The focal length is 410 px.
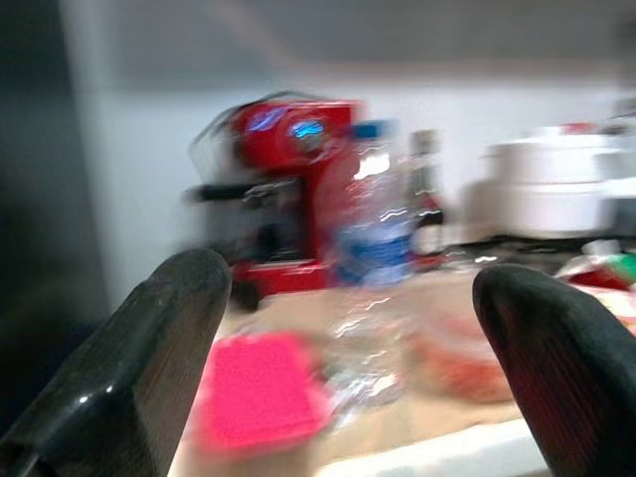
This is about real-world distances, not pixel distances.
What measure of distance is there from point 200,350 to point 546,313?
65mm

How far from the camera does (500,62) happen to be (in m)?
0.852

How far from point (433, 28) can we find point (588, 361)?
0.900 m

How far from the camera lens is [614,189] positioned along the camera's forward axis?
2.434 feet

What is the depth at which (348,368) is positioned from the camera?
0.322 metres

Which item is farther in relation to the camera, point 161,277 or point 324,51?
point 324,51

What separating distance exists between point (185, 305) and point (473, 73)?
36.16 inches

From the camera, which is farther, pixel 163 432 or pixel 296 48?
pixel 296 48

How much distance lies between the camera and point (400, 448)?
283 mm

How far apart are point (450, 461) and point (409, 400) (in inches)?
2.10

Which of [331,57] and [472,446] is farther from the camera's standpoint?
[331,57]

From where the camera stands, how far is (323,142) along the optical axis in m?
0.571

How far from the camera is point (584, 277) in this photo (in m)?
0.373

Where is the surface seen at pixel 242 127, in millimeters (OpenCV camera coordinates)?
(-112, -158, 575)

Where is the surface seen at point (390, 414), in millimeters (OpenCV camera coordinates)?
(53, 137, 315)

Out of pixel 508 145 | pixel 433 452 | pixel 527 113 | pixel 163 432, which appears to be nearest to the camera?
pixel 163 432

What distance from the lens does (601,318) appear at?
6.5 cm

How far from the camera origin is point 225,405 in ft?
0.773

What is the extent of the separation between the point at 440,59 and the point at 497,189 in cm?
29.6

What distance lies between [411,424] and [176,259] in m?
0.275

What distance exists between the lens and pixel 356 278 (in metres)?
0.298

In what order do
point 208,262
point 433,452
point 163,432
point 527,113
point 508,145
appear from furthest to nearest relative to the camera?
point 527,113 > point 508,145 > point 433,452 > point 208,262 > point 163,432

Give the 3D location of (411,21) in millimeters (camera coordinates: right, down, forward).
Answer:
(181, -439, 813)
